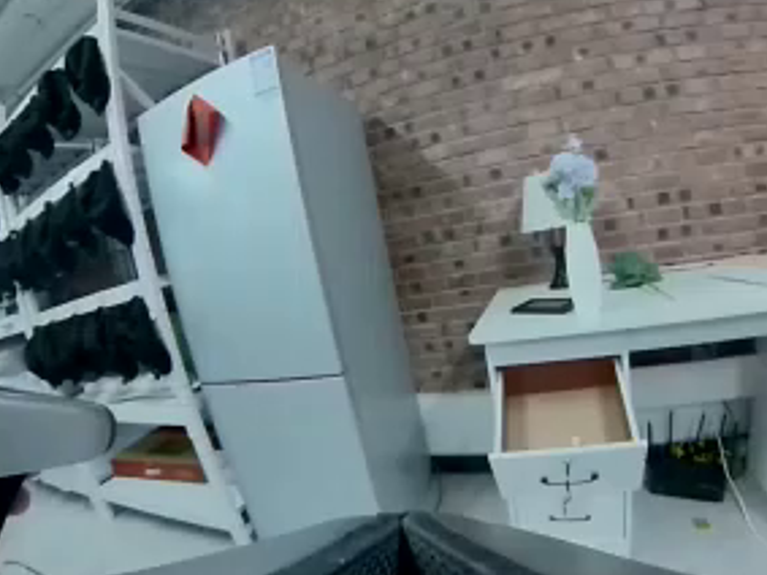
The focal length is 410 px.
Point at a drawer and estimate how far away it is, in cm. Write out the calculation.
Pixel: (562, 419)
Opposite edges: (497, 437), (632, 422)
Size in pixels = √((632 - 497)² + (437 - 422)²) = 136 px
Actual size ≈ 32.5 cm
Distance from the camera = focal length × actual size / size in pixels = 410 × 32.5 / 136 = 98.0 cm
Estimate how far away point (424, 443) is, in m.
1.622
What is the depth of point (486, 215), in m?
1.426
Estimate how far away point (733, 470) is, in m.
1.185
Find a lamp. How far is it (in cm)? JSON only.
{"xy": [543, 218], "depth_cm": 117.3}
